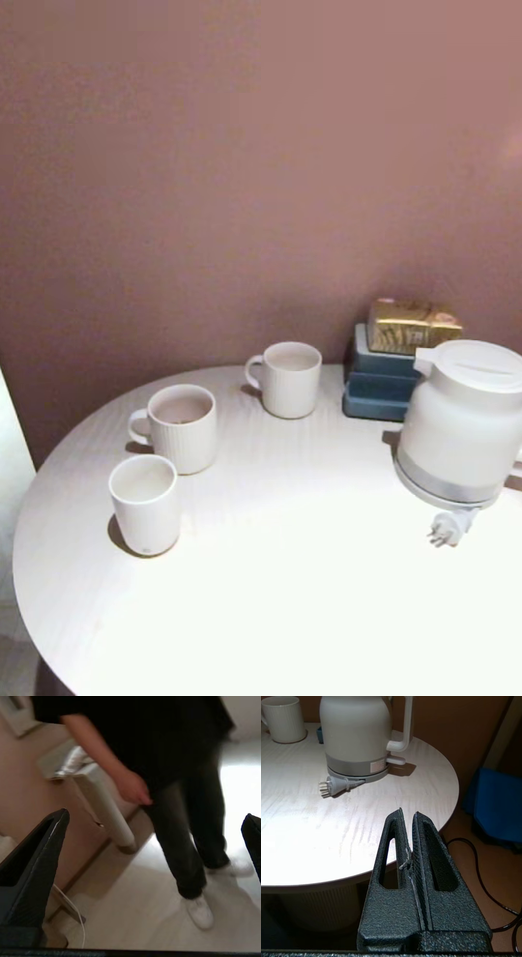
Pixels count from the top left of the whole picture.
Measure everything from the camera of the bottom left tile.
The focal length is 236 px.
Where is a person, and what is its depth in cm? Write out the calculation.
Pixel: (172, 769)
Endpoints: (131, 803), (233, 724)
Size in the image = sqrt((233 - 131)**2 + (803 - 724)**2) = 129 px
Real size ~ 46.3 cm
Distance from the camera = focal length * real size / size in the image = 236 * 46.3 / 129 = 84.7 cm
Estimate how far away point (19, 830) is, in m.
1.549
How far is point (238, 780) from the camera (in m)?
2.030
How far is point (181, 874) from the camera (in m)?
1.119
